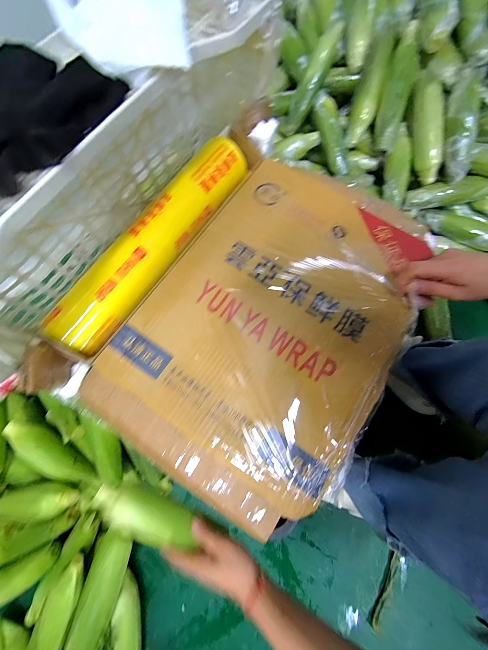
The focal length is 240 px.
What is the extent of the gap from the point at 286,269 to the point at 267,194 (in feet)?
0.44

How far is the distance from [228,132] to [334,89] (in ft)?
1.47

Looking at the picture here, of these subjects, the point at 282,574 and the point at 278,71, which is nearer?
the point at 282,574

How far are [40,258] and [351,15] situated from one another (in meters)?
0.83

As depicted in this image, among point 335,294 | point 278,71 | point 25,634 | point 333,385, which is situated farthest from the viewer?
point 278,71

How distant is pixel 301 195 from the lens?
1.253 feet

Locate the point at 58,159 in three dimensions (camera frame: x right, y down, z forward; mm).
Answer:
(-159, -142, 202)

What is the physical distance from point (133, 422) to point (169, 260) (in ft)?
0.79

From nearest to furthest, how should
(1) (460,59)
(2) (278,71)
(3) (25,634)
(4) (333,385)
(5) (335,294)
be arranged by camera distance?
(4) (333,385) → (5) (335,294) → (3) (25,634) → (1) (460,59) → (2) (278,71)

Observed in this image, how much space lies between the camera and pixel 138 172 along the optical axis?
1.311 ft

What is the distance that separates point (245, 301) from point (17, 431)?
50.5 cm

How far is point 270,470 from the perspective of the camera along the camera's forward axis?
27.3cm

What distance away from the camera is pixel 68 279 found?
38.8cm

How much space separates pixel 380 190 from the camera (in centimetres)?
61.1

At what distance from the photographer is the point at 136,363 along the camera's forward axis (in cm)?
30.5

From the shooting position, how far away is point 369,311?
12.95 inches

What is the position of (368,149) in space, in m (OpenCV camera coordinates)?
(0.332, -0.467, 0.628)

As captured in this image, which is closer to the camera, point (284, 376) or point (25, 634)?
point (284, 376)

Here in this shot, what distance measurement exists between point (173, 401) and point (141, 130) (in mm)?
410

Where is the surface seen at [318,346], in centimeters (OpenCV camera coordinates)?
(10.0, 2.9, 31.8)

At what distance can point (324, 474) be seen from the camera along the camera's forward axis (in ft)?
0.89

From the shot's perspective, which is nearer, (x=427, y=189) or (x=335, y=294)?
(x=335, y=294)

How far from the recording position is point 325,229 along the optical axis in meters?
0.36
